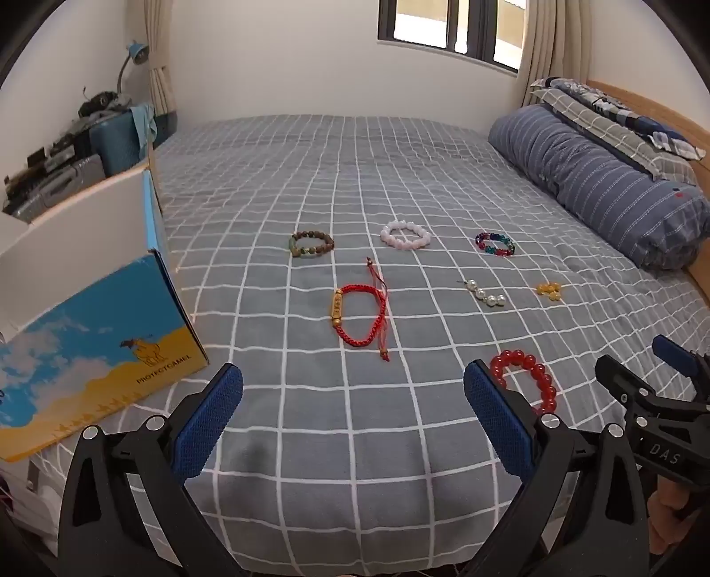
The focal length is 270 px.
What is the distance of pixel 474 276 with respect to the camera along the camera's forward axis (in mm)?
307

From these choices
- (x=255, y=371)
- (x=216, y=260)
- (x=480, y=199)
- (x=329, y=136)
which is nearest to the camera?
(x=255, y=371)

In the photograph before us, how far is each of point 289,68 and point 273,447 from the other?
130.8 cm

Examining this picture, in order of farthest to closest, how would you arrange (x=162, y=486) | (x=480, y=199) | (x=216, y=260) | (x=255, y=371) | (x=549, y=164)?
(x=549, y=164) > (x=480, y=199) > (x=216, y=260) > (x=255, y=371) > (x=162, y=486)

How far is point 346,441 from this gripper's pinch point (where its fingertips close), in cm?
7.4

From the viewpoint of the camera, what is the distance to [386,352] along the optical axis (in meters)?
0.22

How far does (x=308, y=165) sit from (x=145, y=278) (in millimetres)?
593

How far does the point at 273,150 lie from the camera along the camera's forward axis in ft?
2.46

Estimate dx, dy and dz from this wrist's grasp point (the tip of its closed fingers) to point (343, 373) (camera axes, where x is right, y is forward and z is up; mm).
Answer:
(-7, 77, -29)

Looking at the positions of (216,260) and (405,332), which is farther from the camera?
(216,260)

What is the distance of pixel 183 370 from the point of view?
18.5 cm

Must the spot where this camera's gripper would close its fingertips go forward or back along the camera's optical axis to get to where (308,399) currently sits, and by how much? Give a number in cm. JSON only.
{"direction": "forward", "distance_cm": 5.8}

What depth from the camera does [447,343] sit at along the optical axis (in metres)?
0.23

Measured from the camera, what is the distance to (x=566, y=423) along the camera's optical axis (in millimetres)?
163

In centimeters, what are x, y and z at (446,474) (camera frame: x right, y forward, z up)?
(6.2, 14.4, -12.1)

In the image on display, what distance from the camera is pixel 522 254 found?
1.188ft

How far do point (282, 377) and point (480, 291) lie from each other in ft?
0.72

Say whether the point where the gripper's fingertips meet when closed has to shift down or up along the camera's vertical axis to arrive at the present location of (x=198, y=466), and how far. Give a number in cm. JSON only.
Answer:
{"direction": "down", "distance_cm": 1.9}

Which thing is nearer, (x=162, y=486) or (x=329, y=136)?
(x=162, y=486)

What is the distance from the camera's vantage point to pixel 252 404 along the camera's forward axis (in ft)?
0.59

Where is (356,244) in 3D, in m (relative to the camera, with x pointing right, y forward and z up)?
(0.004, 0.340, 0.060)

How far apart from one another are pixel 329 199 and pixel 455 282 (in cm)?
27.0

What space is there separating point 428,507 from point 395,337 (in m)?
0.14

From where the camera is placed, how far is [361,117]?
101.1cm

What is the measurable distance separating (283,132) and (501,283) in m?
0.92

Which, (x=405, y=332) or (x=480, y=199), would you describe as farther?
(x=480, y=199)

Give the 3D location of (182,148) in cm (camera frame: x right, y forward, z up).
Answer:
(-67.1, 81.1, 56.5)
